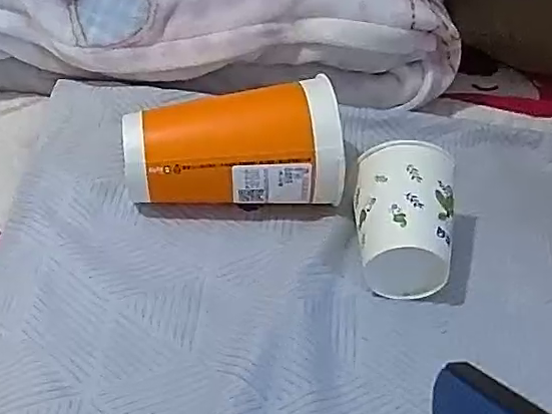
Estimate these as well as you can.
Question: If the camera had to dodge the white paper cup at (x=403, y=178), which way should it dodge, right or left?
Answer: Left

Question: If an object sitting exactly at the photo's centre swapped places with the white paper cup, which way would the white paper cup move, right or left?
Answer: Left

